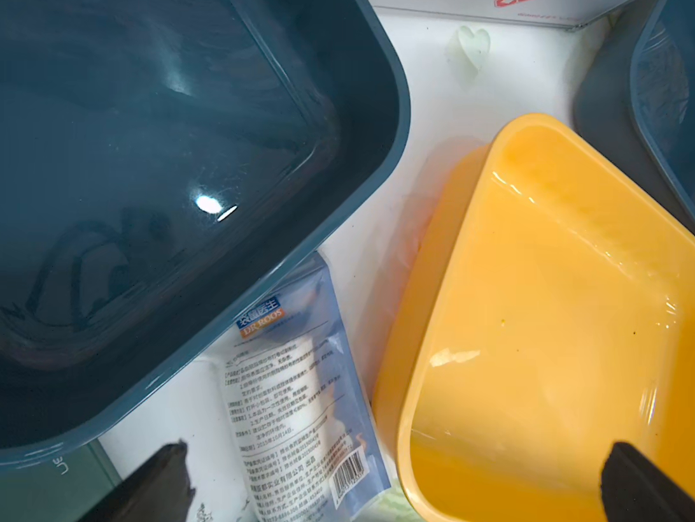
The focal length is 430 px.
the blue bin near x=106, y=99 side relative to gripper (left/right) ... left
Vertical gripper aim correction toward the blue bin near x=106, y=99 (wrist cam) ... up
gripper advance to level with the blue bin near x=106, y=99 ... 170mm
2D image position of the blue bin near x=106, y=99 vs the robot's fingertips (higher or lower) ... higher
